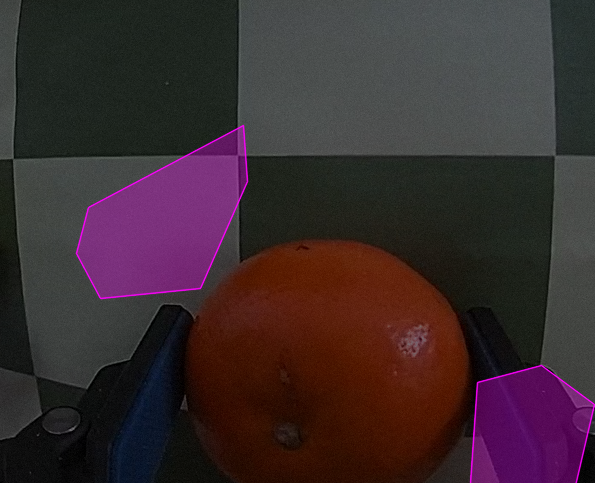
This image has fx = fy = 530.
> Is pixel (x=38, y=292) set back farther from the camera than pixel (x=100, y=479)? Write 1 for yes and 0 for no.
1
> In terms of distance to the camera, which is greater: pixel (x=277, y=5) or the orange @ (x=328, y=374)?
pixel (x=277, y=5)
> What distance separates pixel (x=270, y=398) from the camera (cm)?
8.8
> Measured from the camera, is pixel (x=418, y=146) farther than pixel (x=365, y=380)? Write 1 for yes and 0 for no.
1
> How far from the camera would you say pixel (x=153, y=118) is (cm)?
13.8
